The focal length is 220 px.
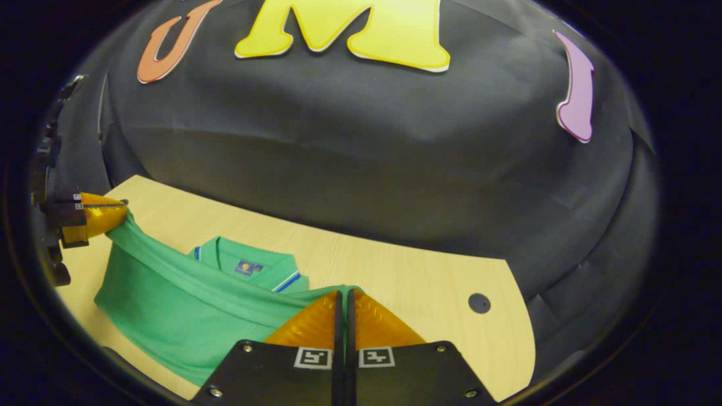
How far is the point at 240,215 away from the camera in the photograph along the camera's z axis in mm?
391

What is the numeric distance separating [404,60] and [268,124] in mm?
248

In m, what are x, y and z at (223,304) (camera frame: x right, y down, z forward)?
(-0.160, 0.139, 0.183)

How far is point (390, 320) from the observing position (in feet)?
0.326

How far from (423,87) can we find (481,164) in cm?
17.3

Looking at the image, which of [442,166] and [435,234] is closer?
[442,166]

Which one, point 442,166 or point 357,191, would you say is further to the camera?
point 357,191

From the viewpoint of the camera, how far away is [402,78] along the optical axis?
10.10 inches

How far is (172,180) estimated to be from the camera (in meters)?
0.381

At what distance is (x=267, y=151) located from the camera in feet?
1.094

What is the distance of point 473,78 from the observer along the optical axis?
0.239m

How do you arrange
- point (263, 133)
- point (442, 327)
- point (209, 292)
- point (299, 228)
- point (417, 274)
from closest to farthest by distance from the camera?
point (209, 292)
point (442, 327)
point (263, 133)
point (417, 274)
point (299, 228)

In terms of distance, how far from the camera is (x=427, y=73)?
0.247 m

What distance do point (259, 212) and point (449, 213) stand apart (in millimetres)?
390

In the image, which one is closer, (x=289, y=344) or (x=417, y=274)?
(x=289, y=344)

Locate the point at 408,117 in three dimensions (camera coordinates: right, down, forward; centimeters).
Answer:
(7.3, -14.5, 28.8)

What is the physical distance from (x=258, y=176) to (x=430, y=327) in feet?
1.391

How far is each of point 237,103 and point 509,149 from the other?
485mm

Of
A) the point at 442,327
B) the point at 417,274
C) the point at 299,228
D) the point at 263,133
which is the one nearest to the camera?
the point at 442,327

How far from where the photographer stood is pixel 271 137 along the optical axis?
0.318 m

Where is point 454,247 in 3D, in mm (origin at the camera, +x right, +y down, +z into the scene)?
(208, 110, 428)

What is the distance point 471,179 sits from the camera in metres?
0.334

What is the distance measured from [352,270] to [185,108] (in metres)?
0.502
